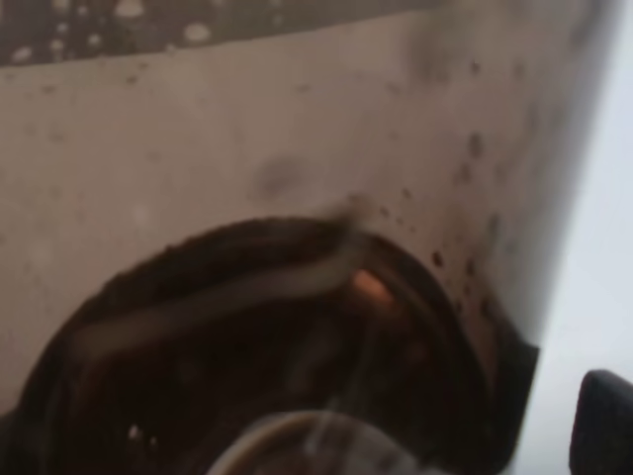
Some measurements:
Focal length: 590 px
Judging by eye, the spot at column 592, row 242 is 214 mm from the camera.
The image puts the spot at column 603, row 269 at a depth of 206 mm.
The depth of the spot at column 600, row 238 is 215 mm.
